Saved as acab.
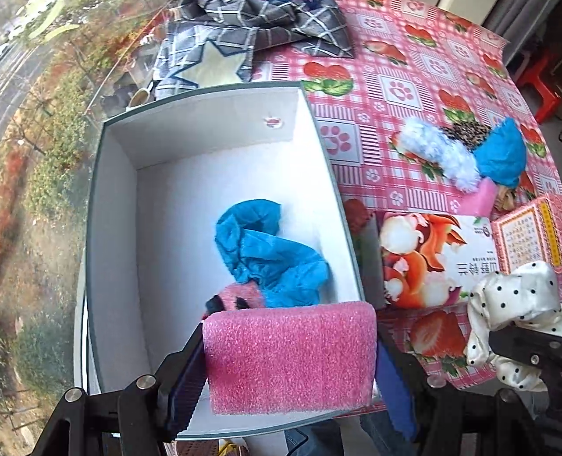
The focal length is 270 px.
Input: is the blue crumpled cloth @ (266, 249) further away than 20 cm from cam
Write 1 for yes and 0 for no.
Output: 1
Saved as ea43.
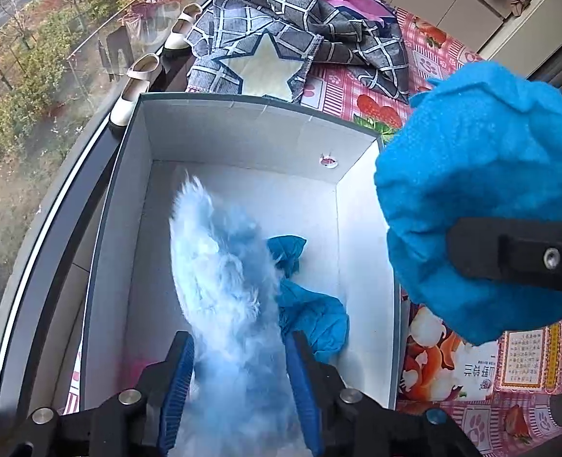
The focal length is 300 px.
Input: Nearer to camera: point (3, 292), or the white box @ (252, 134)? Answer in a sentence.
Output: Comparing how far point (3, 292) and the white box @ (252, 134) are from the camera, the nearer is the white box @ (252, 134).
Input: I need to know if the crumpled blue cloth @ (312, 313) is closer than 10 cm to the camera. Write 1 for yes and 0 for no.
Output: 0
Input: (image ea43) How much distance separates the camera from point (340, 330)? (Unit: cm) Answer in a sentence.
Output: Measured from the camera, point (340, 330) is 25.0 cm away.
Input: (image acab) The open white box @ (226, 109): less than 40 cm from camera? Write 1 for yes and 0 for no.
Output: 1
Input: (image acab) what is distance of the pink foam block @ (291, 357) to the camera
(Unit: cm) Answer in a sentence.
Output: The camera is separated from the pink foam block @ (291, 357) by 9.3 cm.
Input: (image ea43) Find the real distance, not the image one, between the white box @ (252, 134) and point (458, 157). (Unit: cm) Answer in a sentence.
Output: Between the white box @ (252, 134) and point (458, 157), the distance is 21.0 cm.
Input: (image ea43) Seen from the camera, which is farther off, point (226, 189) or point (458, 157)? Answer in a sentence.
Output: Checking point (226, 189) against point (458, 157), the farther from the camera turns out to be point (226, 189).
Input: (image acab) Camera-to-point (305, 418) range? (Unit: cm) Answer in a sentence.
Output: Measured from the camera, point (305, 418) is 14.8 cm away.
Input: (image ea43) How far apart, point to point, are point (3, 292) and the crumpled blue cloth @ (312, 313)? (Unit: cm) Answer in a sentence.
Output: The direct distance between point (3, 292) and the crumpled blue cloth @ (312, 313) works out to 75.1 cm.
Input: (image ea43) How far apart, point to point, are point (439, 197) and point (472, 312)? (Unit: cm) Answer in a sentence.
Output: Measured in 3D, the distance from point (439, 197) to point (472, 312) is 4.1 cm.
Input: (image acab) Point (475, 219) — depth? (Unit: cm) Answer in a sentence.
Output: Along the camera's viewing axis, point (475, 219) is 23.8 cm out.
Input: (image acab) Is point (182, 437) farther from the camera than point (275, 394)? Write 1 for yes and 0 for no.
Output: 1
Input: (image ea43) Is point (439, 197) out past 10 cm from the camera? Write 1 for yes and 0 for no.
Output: 0
